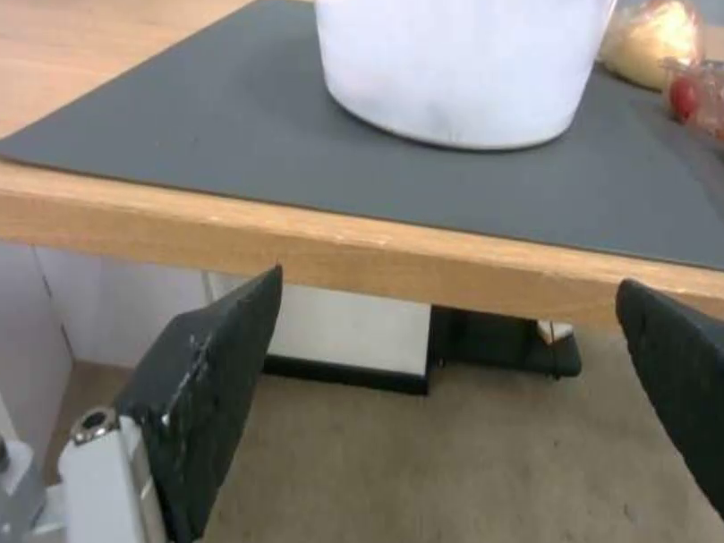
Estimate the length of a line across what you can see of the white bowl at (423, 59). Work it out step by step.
Physical size ≈ 17.5 cm
Edge pixels: (322, 59), (593, 59)
Size in the image = 593 - 322 = 271 px
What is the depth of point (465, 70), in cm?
24.5
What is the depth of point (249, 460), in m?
1.015
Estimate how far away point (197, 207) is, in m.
0.213
